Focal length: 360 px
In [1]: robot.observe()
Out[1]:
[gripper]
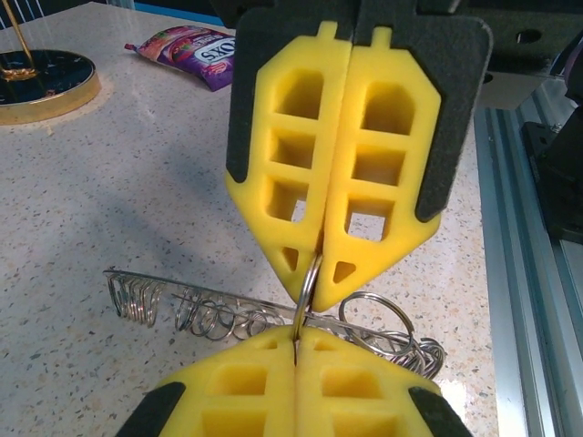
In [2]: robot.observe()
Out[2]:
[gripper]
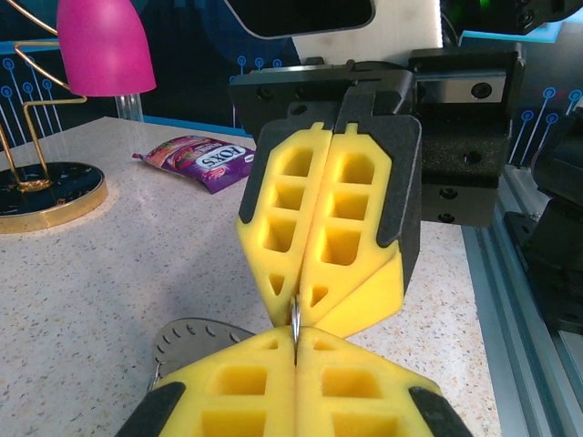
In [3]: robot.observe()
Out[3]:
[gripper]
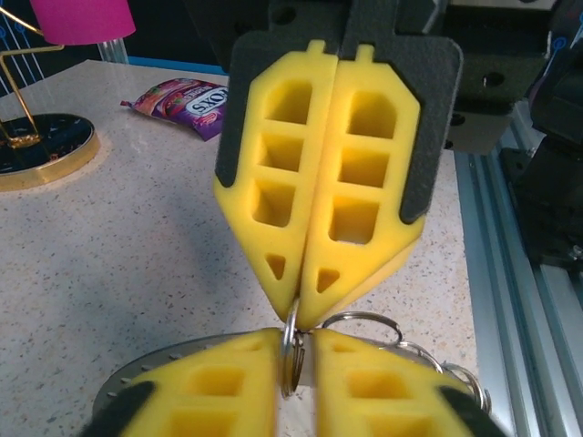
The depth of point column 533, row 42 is 10 cm.
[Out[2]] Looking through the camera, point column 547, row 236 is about 35 cm away.
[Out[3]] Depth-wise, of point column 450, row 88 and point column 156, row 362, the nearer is point column 450, row 88.
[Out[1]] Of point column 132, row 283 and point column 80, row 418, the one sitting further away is point column 132, row 283.
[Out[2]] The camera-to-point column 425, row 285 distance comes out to 34 cm.
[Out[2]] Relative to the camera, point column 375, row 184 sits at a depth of 10 cm.
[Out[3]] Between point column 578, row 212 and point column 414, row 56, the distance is 37 cm.
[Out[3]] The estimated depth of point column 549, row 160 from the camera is 34 cm.
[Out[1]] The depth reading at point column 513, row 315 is 25 cm.
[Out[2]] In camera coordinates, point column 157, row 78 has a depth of 76 cm.
